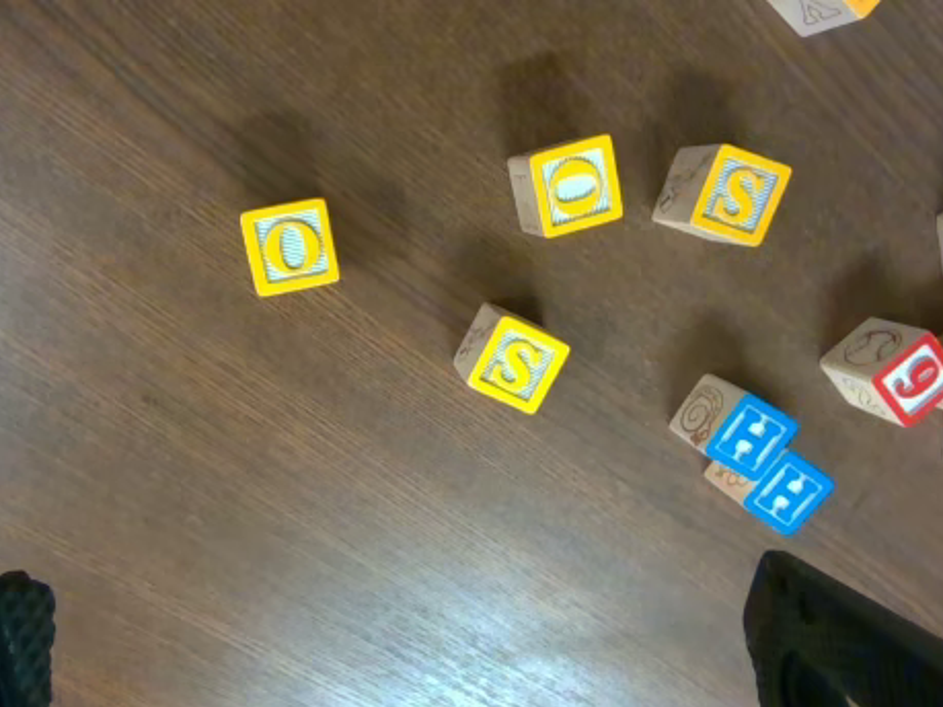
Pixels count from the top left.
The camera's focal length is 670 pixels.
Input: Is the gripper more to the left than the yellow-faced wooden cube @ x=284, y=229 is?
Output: No
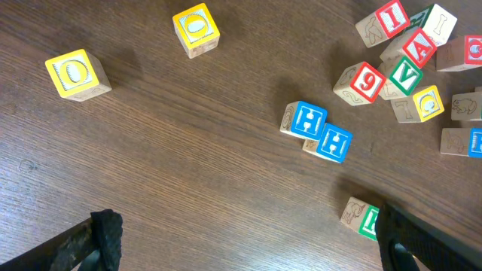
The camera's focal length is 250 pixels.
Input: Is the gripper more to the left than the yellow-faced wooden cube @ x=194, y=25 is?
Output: No
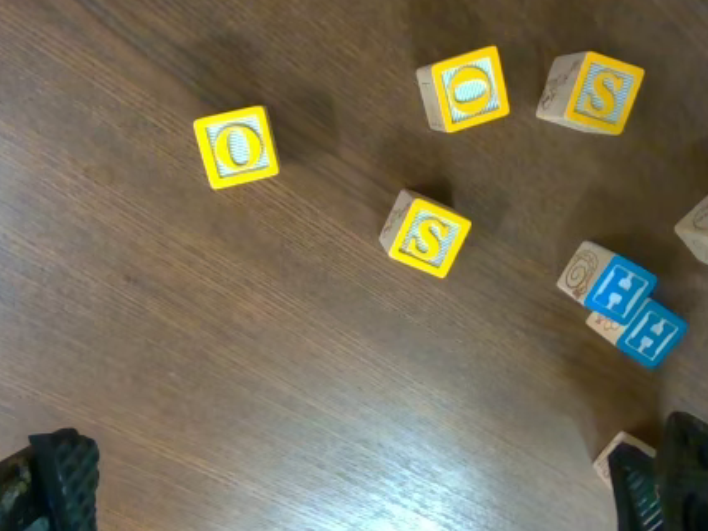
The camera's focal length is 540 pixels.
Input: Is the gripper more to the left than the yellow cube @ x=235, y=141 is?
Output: No
